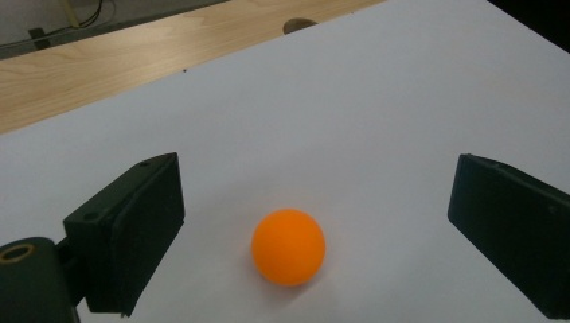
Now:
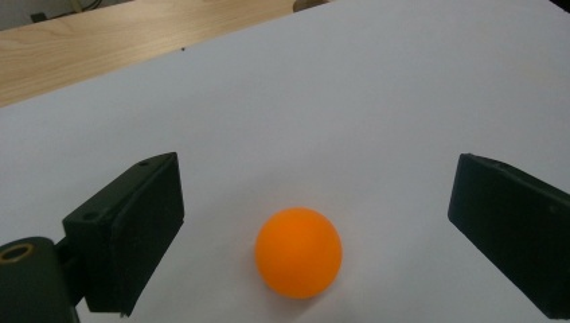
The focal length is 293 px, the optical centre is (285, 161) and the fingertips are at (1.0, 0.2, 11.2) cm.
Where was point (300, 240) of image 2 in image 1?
[290, 237]
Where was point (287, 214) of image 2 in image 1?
[277, 215]
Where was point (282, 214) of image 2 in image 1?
[274, 215]
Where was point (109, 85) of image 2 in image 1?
[120, 104]
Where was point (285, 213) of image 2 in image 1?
[276, 214]
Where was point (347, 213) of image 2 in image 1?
[333, 214]
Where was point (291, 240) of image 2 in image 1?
[281, 237]
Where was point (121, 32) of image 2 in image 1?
[128, 55]
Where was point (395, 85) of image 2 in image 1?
[379, 97]
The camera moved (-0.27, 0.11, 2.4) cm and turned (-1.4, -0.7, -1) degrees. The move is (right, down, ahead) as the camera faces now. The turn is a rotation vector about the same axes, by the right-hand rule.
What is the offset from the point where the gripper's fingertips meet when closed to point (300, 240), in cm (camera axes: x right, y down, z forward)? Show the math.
Match in image 1: (290, 237)
Lens distortion: small, but the shift is too small to rely on once the turn is undone
Depth by eye ≈ 12.4 cm
Right of the camera = (x − centre x) × depth ÷ focal length = (300 − 285) × 12.4 ÷ 293 = 0.6 cm
Down from the camera = (y − centre y) × depth ÷ focal length = (240 − 161) × 12.4 ÷ 293 = 3.3 cm
Offset = (right, down, depth) − fingertips = (0.6, 3.3, 12.4) − (1.0, 0.2, 11.2) = (-0.4, 3.1, 1.2) cm
Would the fingertips close on that exact spot? no
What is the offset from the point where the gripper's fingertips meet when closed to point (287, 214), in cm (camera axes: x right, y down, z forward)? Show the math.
Match in image 1: (277, 215)
Lens distortion: small
Without the rotation = (277, 215) rotated by (1.4, 0.7, 1) degrees = (280, 207)
Shift in x = 280 − 287 = -7 px, too small to triangulate
Depth by eye ≈ 13.2 cm
Right of the camera = (x − centre x) × depth ÷ focal length = (287 − 285) × 13.2 ÷ 293 = 0.1 cm
Down from the camera = (y − centre y) × depth ÷ focal length = (214 − 161) × 13.2 ÷ 293 = 2.4 cm
Offset = (right, down, depth) − fingertips = (0.1, 2.4, 13.2) − (1.0, 0.2, 11.2) = (-0.9, 2.2, 2.0) cm
Would the fingertips close on that exact spot? no
